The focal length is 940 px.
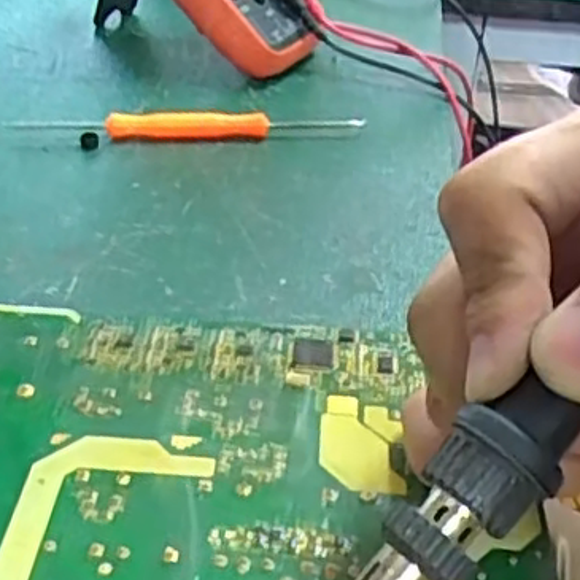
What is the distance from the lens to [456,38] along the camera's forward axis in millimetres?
656

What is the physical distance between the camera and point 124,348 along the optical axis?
278 millimetres

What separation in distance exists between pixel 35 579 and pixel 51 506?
0.021m

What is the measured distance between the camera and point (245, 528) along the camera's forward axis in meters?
0.226

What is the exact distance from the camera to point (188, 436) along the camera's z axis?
0.823 feet

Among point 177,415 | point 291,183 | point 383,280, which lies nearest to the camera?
point 177,415

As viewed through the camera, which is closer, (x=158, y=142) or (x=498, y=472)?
(x=498, y=472)

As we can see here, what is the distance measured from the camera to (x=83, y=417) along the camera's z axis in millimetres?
255

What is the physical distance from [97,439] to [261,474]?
45mm

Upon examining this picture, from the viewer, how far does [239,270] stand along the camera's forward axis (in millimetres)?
372

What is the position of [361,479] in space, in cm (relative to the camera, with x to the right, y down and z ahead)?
(1.8, 4.8, 24.1)

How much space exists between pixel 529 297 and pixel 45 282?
0.747 feet

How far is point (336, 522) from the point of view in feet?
0.753

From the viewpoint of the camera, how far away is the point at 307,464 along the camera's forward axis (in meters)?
0.244

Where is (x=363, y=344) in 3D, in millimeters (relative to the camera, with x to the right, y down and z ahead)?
(22, 16, 283)

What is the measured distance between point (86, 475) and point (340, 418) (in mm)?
69

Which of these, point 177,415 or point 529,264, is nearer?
point 529,264

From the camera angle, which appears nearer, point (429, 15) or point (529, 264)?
point (529, 264)

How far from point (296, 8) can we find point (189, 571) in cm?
38.0

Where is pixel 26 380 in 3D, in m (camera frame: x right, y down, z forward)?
(-0.075, 0.026, 0.267)

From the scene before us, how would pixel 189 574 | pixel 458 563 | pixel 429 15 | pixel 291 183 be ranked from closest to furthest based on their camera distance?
pixel 458 563, pixel 189 574, pixel 291 183, pixel 429 15

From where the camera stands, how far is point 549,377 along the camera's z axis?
0.175m

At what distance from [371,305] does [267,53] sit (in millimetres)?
208
